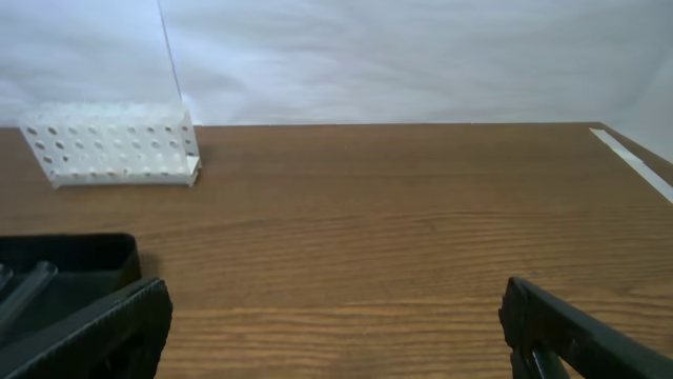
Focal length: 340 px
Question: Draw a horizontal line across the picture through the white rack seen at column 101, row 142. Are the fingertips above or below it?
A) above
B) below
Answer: B) below

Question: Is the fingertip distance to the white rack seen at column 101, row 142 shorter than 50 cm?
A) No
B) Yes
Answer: B) Yes

